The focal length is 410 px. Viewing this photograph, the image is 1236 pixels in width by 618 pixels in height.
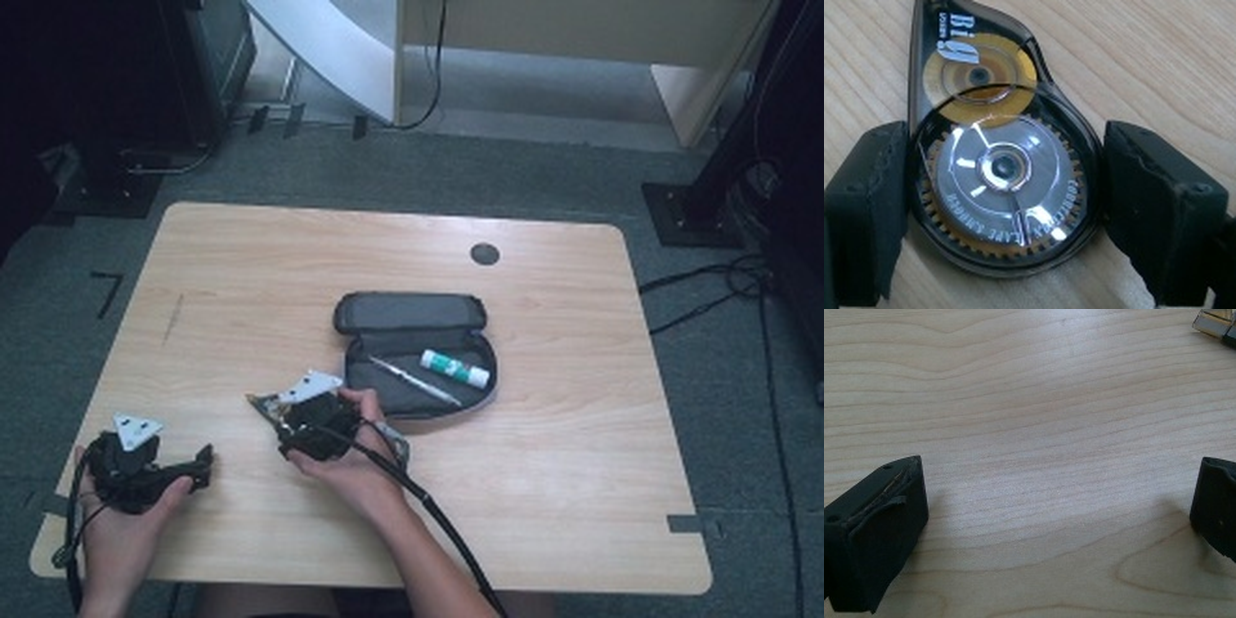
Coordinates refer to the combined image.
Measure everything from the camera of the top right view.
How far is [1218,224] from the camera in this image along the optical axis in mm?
71

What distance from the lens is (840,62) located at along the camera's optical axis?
4.71 inches

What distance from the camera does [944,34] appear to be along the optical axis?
0.110 metres

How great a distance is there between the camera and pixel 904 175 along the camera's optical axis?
86 millimetres

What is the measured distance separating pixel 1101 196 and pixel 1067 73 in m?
0.049

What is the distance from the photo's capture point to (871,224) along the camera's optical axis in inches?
2.52

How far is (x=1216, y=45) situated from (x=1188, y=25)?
0.036 feet

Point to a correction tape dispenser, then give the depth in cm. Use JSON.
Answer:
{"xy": [998, 157], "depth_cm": 9.9}

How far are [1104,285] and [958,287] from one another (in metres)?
0.035

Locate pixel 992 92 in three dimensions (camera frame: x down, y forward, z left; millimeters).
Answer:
(-16, 105, 10)

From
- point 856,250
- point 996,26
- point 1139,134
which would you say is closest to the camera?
point 856,250

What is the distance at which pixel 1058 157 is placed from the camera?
0.100 m

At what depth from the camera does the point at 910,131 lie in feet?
0.303

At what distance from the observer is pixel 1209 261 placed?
0.074 metres

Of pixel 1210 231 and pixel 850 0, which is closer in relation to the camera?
pixel 1210 231

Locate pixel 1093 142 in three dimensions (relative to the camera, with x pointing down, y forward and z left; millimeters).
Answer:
(-3, 94, -14)

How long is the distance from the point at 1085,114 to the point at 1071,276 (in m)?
0.046

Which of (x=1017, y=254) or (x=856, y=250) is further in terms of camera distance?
(x=1017, y=254)

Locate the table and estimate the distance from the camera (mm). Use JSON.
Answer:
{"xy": [1182, 17], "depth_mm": 142}
